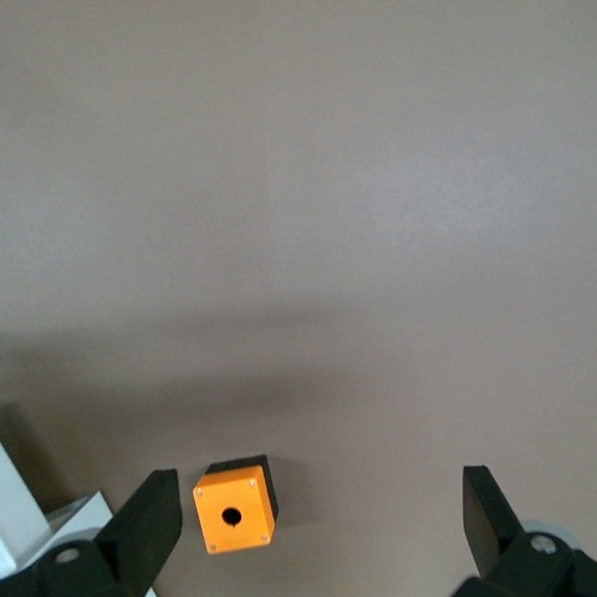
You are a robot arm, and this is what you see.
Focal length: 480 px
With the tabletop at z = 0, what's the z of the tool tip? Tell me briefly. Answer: The drop is 39.9 centimeters.
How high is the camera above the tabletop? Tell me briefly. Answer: It's 55.4 centimeters up.
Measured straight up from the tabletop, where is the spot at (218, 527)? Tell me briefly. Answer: It's 6.4 centimeters up.
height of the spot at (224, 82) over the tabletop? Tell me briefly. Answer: It's 0.0 centimeters up.
